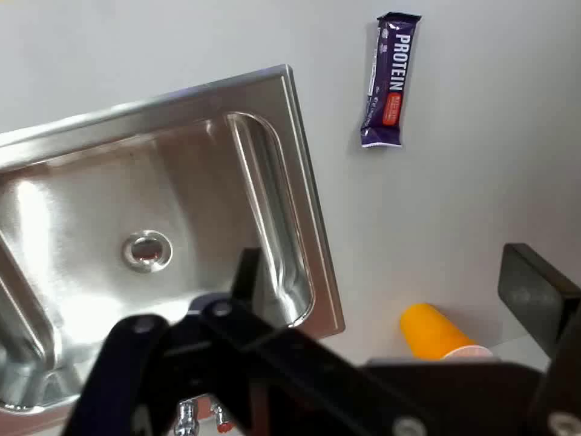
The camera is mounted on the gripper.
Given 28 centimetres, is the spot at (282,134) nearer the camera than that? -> No
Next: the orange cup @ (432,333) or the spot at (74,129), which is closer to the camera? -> spot at (74,129)
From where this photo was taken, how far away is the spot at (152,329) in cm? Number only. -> 10.7
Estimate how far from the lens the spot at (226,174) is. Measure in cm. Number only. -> 58.3
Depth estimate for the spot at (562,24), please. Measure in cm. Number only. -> 51.5
